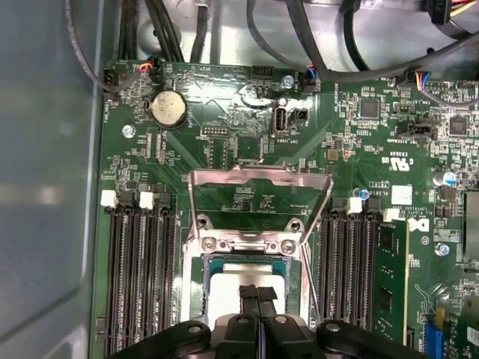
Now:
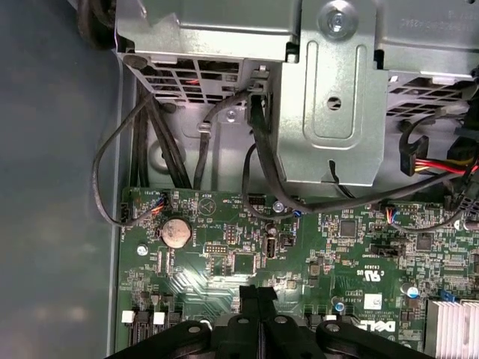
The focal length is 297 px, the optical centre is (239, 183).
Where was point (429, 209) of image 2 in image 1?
[463, 88]
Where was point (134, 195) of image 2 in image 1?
[120, 68]
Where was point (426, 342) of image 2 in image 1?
[466, 245]
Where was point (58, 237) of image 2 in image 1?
[12, 30]
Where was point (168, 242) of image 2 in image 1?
[159, 118]
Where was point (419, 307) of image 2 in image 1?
[456, 202]
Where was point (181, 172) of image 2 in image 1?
[175, 48]
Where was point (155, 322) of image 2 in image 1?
[142, 205]
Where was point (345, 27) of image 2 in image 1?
out of view
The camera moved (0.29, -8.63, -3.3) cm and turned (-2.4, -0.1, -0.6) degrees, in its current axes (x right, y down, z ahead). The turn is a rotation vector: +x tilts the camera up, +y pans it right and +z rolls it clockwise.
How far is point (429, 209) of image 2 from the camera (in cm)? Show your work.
In image 1: (463, 88)
Lens distortion: small
With the camera's turn undone = (463, 88) rotated by (2.4, 0.1, 0.6) degrees = (468, 76)
Shift in y = 76 − 209 = -133 px
Pixels from centre = 76 − 183 = -107 px
Depth = (focal length × move down − pixels from centre × move ahead) ÷ shift = (297 × (-8.63) − (-107) × (-3.3)) ÷ (-133) = (-2563.11 − 353.1) ÷ (-133) = -2916.21 ÷ (-133) = 21.9 cm
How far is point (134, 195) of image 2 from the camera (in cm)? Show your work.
In image 1: (120, 68)
Lens distortion: small
With the camera's turn undone = (120, 68) rotated by (2.4, 0.1, 0.6) degrees = (120, 52)
Shift in y = 52 − 195 = -143 px
Pixels from centre = 52 − 183 = -131 px
Depth = (focal length × move down − pixels from centre × move ahead) ÷ shift = (297 × (-8.63) − (-131) × (-3.3)) ÷ (-143) = (-2563.11 − 432.3) ÷ (-143) = -2995.41 ÷ (-143) = 20.9 cm
